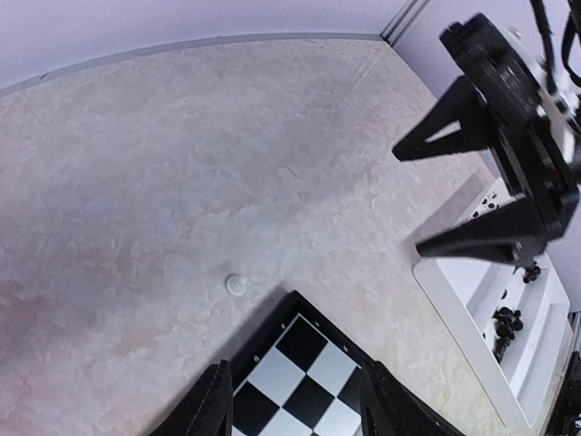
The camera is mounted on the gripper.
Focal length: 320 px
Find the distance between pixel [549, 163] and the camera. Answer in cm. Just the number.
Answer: 13.4
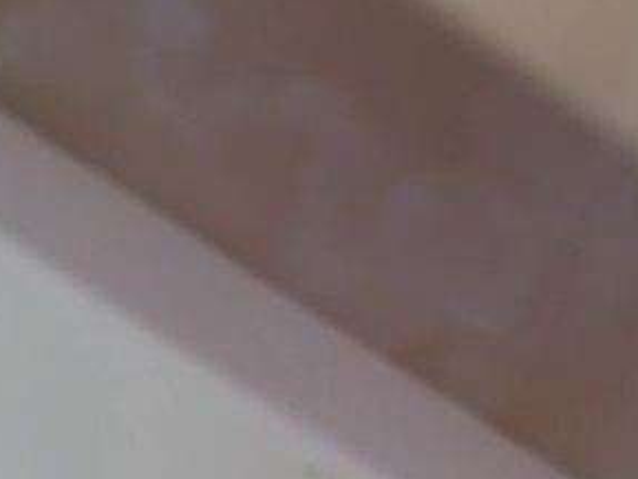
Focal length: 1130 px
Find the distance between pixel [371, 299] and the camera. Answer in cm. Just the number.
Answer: 9.8
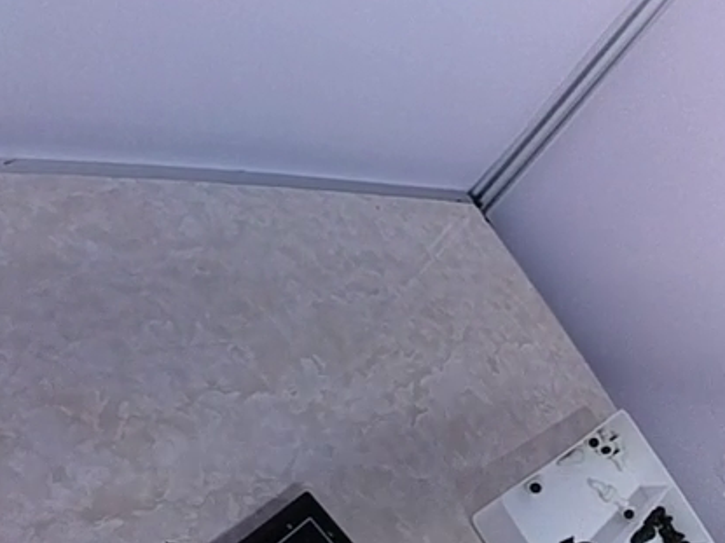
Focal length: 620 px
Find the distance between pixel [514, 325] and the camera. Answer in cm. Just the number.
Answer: 67.9
